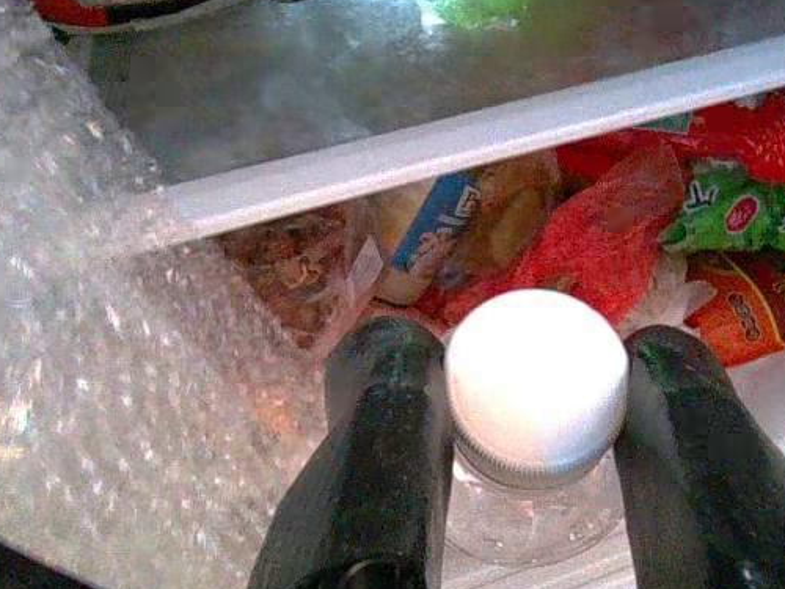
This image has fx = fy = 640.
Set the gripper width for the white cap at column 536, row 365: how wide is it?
That'd be about 2.5 centimeters.
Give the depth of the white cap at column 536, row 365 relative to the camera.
The depth is 8.8 centimeters.
